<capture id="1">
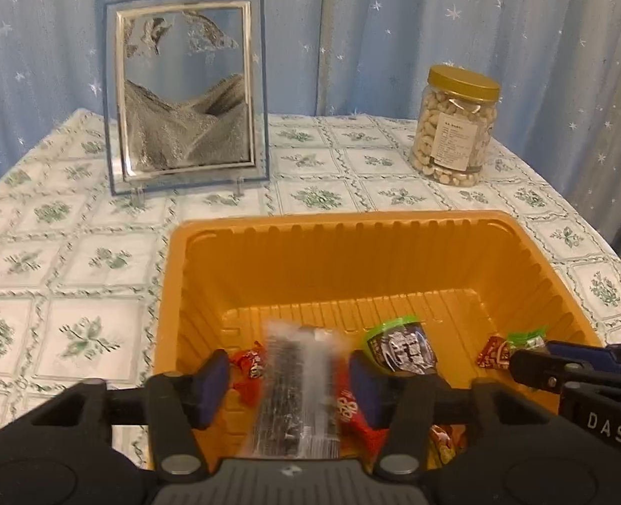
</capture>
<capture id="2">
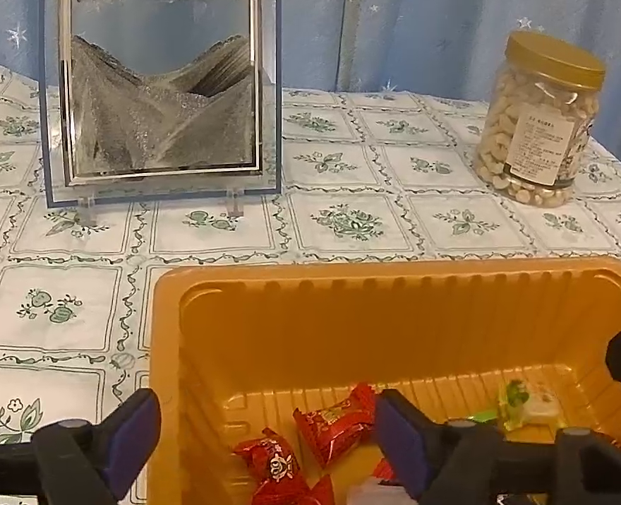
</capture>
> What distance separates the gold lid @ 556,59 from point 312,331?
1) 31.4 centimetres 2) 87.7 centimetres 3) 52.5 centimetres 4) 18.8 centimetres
1
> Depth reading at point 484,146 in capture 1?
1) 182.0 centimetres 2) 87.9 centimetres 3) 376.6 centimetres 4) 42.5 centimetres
4
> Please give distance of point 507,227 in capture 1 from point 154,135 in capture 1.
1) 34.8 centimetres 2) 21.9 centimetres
1
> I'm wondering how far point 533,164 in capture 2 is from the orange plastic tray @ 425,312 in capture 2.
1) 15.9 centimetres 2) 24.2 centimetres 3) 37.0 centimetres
2
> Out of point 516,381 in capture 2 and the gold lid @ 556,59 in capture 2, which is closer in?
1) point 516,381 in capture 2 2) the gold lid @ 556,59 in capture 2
1
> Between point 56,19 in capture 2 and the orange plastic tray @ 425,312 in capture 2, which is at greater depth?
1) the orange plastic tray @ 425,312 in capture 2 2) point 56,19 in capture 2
2
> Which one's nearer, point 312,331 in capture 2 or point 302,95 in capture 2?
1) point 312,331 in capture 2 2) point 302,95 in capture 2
1
